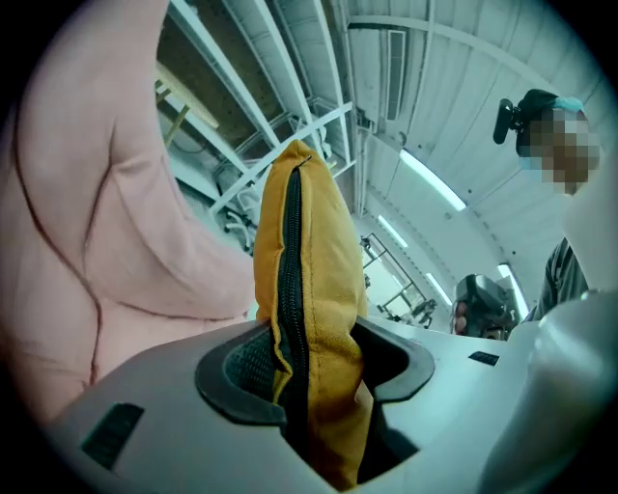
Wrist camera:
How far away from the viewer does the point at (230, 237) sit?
1.45 meters
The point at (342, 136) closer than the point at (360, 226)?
yep
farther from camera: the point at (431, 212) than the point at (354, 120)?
yep
